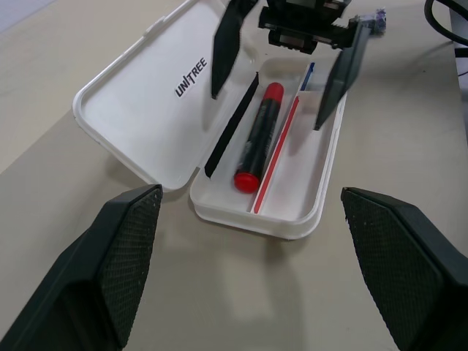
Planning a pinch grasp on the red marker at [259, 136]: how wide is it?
1.8cm.
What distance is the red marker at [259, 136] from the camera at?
22.5cm.
